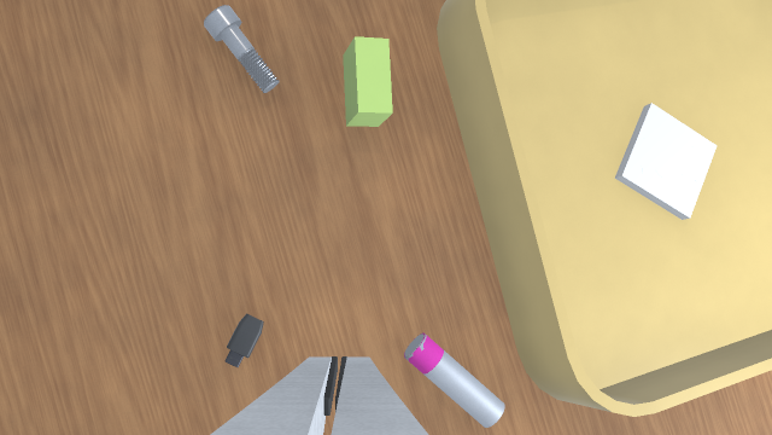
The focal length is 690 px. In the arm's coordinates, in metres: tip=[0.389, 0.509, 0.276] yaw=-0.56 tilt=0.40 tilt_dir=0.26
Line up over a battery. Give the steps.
Battery: at (455, 381)
Spot straight below the gripper: (253, 335)
Error right in the picture ≈ 0.114 m
Error up in the picture ≈ -0.027 m
Picture right, in the arm's axes = (cos(yaw), sin(yaw)) = (cos(-0.56), sin(-0.56)) = (0.847, -0.531)
Picture up, in the arm's axes = (-sin(yaw), cos(yaw)) = (0.531, 0.847)
Move = error right * picture right + error up * picture up = 0.114 * (0.847, -0.531) + (-0.027) * (0.531, 0.847) = (0.082, -0.083) m
New position = tip + move = (0.389, 0.509) + (0.082, -0.083) = (0.471, 0.426) m
Length of the move = sqrt(0.082^2 + (-0.083)^2) = 0.117 m
Lined up before moving (within 0.02 m)? 0.117 >= 0.02, so no
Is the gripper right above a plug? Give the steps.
Plug: at (244, 340)
Spot straight below the gripper: (253, 335)
Error right in the picture ≈ -0.005 m
Error up in the picture ≈ -0.002 m
Picture right, in the arm's axes = (cos(yaw), sin(yaw)) = (cos(-0.56), sin(-0.56)) = (0.847, -0.531)
Picture up, in the arm's axes = (-sin(yaw), cos(yaw)) = (0.531, 0.847)
Move = error right * picture right + error up * picture up = -0.005 * (0.847, -0.531) + (-0.002) * (0.531, 0.847) = (-0.005, 0.001) m
New position = tip + move = (0.389, 0.509) + (-0.005, 0.001) = (0.384, 0.510) m
Length of the move = sqrt((-0.005)^2 + 0.001^2) = 0.005 m
Lined up (within 0.02 m)? 0.005 < 0.02, so yes
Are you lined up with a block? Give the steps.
Block: at (367, 82)
Spot straight below the gripper: (253, 335)
Error right in the picture ≈ 0.058 m
Error up in the picture ≈ 0.141 m
Picture right, in the arm's axes = (cos(yaw), sin(yaw)) = (cos(-0.56), sin(-0.56)) = (0.847, -0.531)
Picture up, in the arm's axes = (-sin(yaw), cos(yaw)) = (0.531, 0.847)
Move = error right * picture right + error up * picture up = 0.058 * (0.847, -0.531) + 0.141 * (0.531, 0.847) = (0.124, 0.089) m
New position = tip + move = (0.389, 0.509) + (0.124, 0.089) = (0.513, 0.598) m
Length of the move = sqrt(0.124^2 + 0.089^2) = 0.153 m
Lined up (within 0.02 m)? 0.153 >= 0.02, so no
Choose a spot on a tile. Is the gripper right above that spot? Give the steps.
Tile: at (666, 161)
Spot straight below the gripper: (253, 335)
Error right in the picture ≈ 0.272 m
Error up in the picture ≈ 0.114 m
Picture right, in the arm's axes = (cos(yaw), sin(yaw)) = (cos(-0.56), sin(-0.56)) = (0.847, -0.531)
Picture up, in the arm's axes = (-sin(yaw), cos(yaw)) = (0.531, 0.847)
Move = error right * picture right + error up * picture up = 0.272 * (0.847, -0.531) + 0.114 * (0.531, 0.847) = (0.291, -0.048) m
New position = tip + move = (0.389, 0.509) + (0.291, -0.048) = (0.680, 0.461) m
Length of the move = sqrt(0.291^2 + (-0.048)^2) = 0.295 m
Lined up (within 0.02 m)? 0.295 >= 0.02, so no
